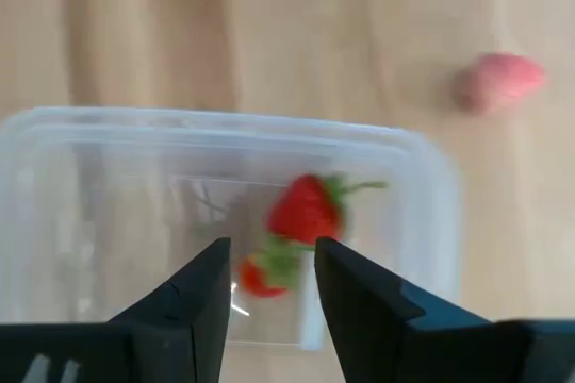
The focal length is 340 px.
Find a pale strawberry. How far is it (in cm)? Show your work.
Pixel: (499, 79)
Endpoints: (481, 56), (512, 105)
Size in the image = sqrt((512 - 481)**2 + (105 - 56)**2) = 58 px
Actual size ~ 2.8 cm
Depth = focal length * actual size / size in the image = 340 * 2.8 / 58 = 16.4 cm
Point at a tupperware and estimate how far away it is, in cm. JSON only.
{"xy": [89, 202], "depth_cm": 17.1}
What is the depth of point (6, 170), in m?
0.172
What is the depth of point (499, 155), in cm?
16.8
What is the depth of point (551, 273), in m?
0.167
